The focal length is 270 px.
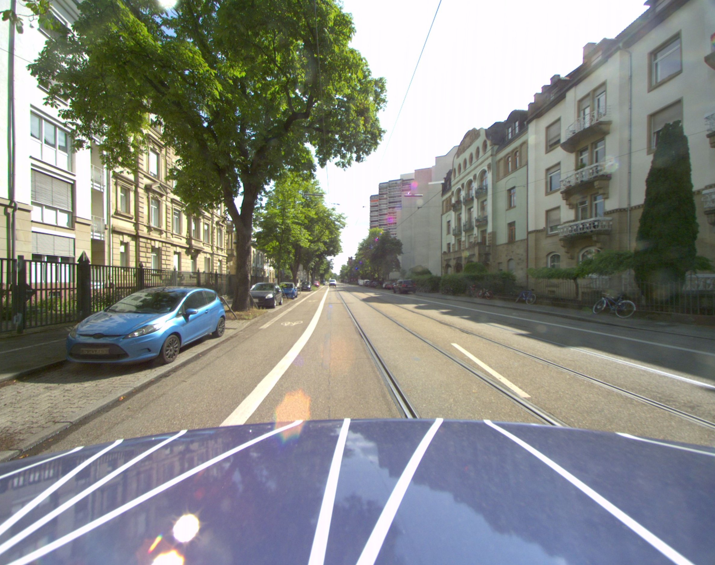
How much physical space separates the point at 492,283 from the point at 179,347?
23301 millimetres

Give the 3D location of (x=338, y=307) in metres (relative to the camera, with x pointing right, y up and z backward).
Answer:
(-1.20, -1.52, -16.59)

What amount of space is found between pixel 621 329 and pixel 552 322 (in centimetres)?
197

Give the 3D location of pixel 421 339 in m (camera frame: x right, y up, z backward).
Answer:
(1.75, -1.59, -7.67)

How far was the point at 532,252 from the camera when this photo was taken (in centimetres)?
2480

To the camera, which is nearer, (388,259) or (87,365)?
(87,365)

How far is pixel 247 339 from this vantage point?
804cm

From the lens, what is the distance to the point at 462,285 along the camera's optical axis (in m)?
25.4

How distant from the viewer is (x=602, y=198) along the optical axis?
1922 cm

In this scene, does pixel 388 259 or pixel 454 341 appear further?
pixel 388 259

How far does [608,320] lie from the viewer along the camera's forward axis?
11.4 meters

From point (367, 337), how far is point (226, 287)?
16.6 m

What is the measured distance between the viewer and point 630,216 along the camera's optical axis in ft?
56.0

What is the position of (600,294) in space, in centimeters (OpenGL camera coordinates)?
(1347, -66, -1573)

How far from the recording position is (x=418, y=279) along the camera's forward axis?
3801 centimetres

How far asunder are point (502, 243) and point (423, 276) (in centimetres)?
1044

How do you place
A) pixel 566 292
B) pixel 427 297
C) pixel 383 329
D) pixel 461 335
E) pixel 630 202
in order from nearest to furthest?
1. pixel 461 335
2. pixel 383 329
3. pixel 630 202
4. pixel 566 292
5. pixel 427 297

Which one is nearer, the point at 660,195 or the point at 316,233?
the point at 660,195

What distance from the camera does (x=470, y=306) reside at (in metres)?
17.3

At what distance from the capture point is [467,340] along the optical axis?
296 inches

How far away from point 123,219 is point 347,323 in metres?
18.0

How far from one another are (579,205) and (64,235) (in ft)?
105

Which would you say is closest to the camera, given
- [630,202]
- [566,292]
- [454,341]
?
[454,341]
